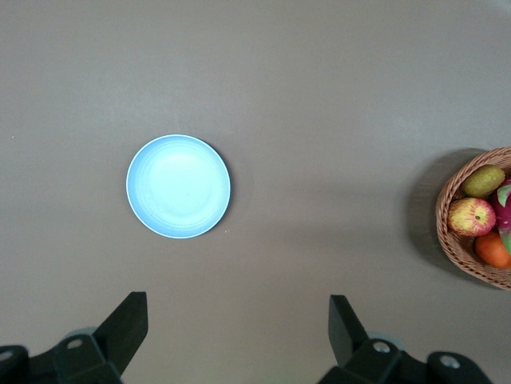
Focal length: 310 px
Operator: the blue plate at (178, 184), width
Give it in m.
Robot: Roughly 0.200 m
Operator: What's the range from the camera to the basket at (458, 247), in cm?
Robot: Roughly 59.1 cm
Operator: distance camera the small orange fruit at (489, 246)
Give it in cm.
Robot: Roughly 55.9 cm
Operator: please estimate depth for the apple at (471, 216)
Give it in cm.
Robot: Roughly 53.1 cm
